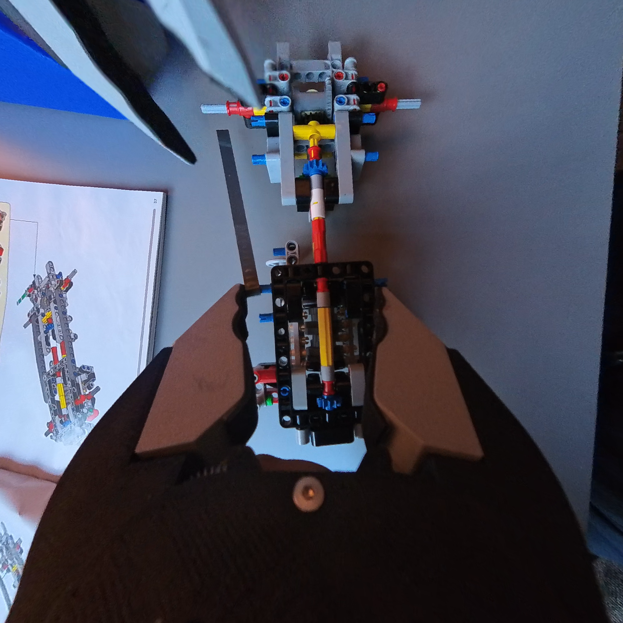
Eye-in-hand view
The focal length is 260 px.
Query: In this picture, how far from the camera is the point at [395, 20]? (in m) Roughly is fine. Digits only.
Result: 0.18
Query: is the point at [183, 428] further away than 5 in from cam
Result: Nope.
